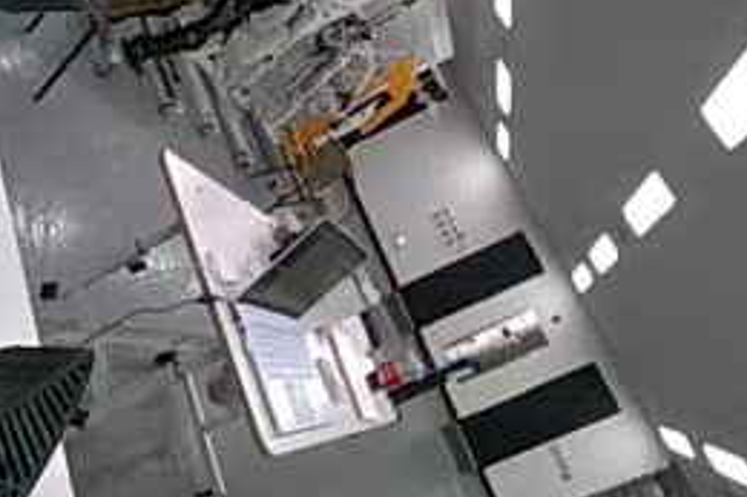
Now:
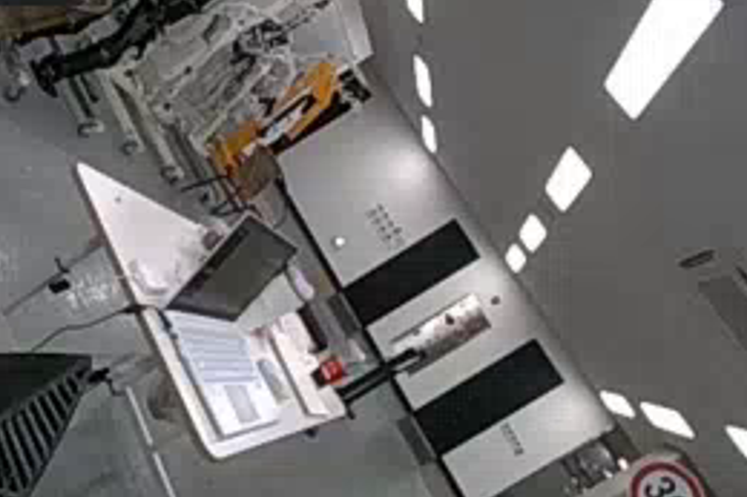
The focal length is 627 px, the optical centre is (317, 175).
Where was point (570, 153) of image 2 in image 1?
[654, 177]
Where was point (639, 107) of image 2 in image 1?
[738, 136]
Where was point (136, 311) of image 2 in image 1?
[209, 301]
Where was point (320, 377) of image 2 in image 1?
[375, 381]
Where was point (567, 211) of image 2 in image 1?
[644, 235]
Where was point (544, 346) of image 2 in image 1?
[602, 371]
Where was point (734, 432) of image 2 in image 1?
out of view
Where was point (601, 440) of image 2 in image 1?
[655, 478]
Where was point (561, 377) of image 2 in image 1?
[618, 406]
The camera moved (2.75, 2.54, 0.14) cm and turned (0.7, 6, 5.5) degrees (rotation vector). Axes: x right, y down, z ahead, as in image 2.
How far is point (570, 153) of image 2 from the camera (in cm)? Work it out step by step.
Same point in image 1: (654, 177)
Lens distortion: small
With the camera's turn undone = (654, 177) rotated by (-0.7, -6, -5.5) degrees = (573, 157)
Shift in y = 157 − 153 = 4 px, too small to triangulate
Depth ≈ 483.3 cm
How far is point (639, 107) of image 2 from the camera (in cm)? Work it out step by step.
Same point in image 1: (738, 136)
Lens distortion: small
With the camera's turn undone = (738, 136) rotated by (-0.7, -6, -5.5) degrees = (644, 111)
Shift in x = 644 − 639 = 5 px, too small to triangulate
Depth ≈ 335.1 cm
